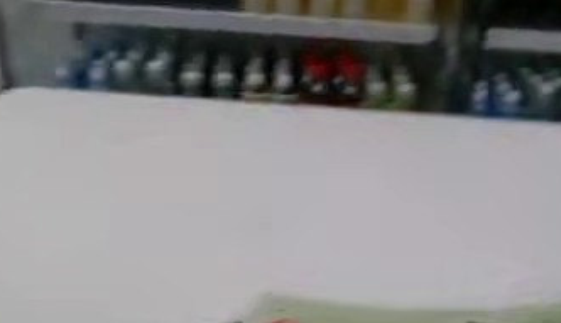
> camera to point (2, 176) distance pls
Around 0.45 m.
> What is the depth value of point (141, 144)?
Around 0.51 m.
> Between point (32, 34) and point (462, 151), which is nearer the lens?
Point (462, 151).
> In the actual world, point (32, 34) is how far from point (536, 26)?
Around 1.15 m.
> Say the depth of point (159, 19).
Around 1.26 m.
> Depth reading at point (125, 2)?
Around 1.25 m.
